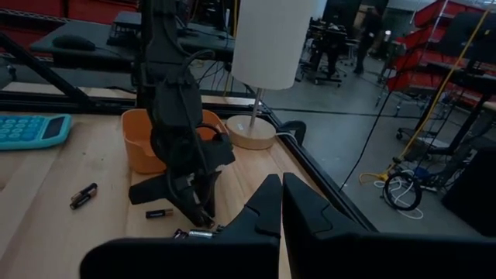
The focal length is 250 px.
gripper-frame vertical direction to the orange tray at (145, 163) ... Down
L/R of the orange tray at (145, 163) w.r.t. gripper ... Left
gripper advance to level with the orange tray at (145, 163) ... 12.9 inches
